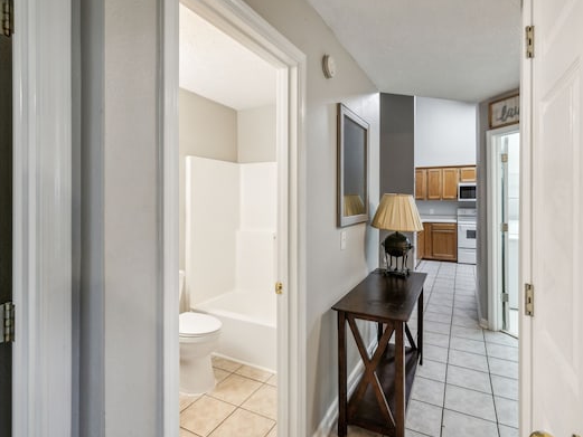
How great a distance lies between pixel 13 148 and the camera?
0.69 metres

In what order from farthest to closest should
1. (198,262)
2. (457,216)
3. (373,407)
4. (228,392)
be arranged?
(457,216) → (198,262) → (228,392) → (373,407)

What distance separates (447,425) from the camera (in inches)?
74.7

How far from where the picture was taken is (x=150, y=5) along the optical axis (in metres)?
0.80

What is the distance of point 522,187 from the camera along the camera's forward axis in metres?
0.90

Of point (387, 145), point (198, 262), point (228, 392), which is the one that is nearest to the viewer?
point (228, 392)

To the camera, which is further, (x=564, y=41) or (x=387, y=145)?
(x=387, y=145)

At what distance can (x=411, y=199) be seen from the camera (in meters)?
2.41

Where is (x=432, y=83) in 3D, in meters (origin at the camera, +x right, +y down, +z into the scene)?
(1.30, -1.24, 2.77)

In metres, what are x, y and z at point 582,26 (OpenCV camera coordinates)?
(0.51, -0.34, 0.51)

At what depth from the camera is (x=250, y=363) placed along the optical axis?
2.72 m

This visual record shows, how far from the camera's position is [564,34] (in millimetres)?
627

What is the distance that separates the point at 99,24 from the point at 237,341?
2.55 m

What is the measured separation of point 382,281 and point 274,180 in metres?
1.60

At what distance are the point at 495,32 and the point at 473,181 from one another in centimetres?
564

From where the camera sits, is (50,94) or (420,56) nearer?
(50,94)

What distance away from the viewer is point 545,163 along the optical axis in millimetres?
765

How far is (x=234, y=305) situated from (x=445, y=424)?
7.05ft

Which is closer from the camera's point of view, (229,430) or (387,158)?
(229,430)

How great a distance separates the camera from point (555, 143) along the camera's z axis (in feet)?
2.28

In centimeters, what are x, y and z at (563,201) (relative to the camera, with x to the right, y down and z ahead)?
(59, -4, 65)

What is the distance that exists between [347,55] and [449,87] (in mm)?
1350

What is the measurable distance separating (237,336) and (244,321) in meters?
0.16
